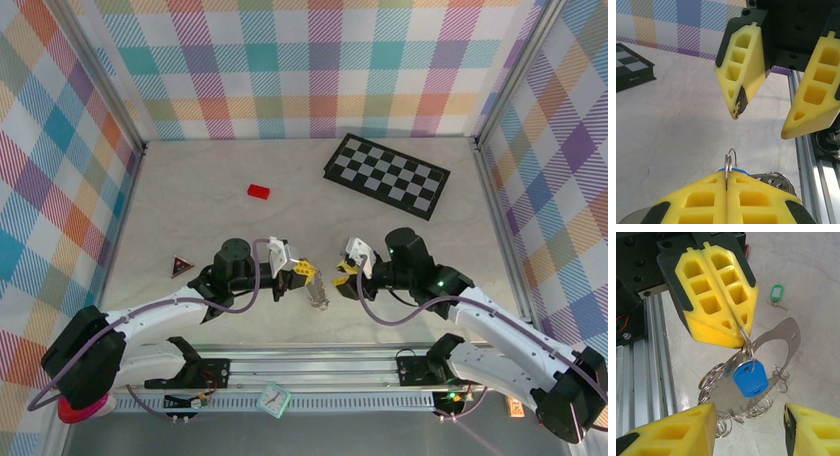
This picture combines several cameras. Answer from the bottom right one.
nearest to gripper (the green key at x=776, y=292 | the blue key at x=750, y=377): The blue key
